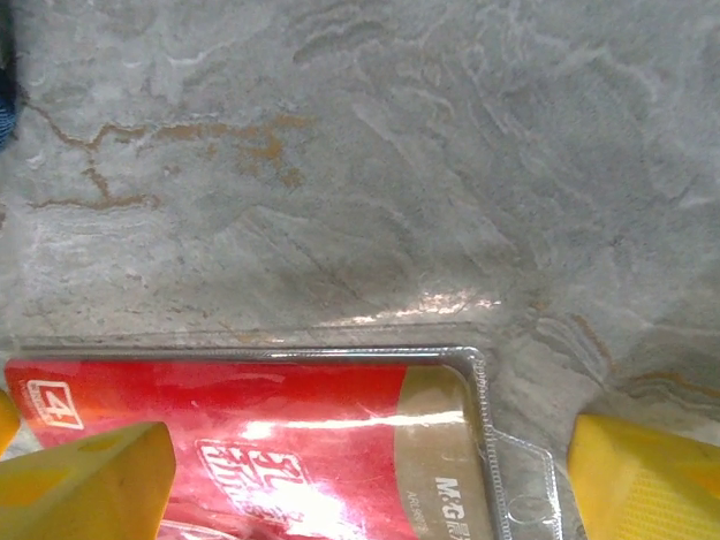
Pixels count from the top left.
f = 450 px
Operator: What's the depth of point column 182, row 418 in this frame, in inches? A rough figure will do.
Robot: 5
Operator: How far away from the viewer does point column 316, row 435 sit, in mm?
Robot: 110
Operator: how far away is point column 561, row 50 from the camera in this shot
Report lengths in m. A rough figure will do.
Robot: 0.06
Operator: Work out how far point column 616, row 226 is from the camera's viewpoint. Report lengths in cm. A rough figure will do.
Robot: 7
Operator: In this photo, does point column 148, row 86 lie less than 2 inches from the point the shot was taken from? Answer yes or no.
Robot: no
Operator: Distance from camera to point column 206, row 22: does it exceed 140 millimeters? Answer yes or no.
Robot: no
